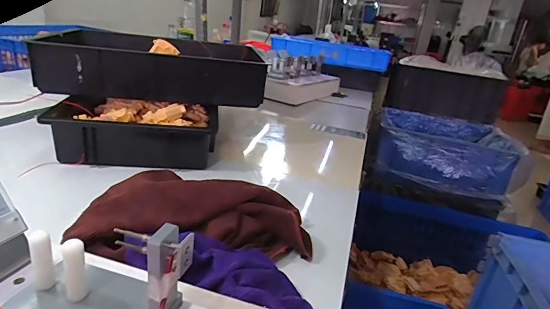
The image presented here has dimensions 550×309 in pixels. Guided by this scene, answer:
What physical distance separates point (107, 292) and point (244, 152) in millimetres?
1030

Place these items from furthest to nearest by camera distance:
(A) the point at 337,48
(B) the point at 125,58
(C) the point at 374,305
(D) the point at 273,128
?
(A) the point at 337,48, (D) the point at 273,128, (C) the point at 374,305, (B) the point at 125,58

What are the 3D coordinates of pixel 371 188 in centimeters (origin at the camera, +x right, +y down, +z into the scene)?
(39.7, 14.0, 149.3)

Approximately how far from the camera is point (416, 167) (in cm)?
143.9

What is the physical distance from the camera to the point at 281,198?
0.571 m

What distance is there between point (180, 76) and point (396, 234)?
3.774ft

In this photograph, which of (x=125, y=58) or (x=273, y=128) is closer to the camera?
(x=125, y=58)

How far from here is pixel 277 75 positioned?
1452 mm

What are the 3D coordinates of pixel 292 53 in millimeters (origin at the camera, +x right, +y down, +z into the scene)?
(92, -523, 1885)

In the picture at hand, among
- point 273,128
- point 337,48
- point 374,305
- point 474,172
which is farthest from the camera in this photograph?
point 337,48

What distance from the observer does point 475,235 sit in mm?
1447

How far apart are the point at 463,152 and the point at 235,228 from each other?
1223 millimetres

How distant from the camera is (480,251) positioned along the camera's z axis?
145.7 cm

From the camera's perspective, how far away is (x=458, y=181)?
143.2cm

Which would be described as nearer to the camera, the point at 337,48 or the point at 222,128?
the point at 222,128

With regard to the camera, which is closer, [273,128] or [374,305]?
[374,305]

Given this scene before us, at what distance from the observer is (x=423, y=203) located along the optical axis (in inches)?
57.96

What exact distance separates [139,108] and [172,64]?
0.143m

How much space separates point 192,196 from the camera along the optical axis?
50.3cm

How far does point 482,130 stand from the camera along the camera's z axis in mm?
1787

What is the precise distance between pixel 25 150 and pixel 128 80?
0.233 metres

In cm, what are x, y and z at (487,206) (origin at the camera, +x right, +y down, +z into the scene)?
(86.4, 20.9, 147.4)

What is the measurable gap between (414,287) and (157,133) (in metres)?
1.078
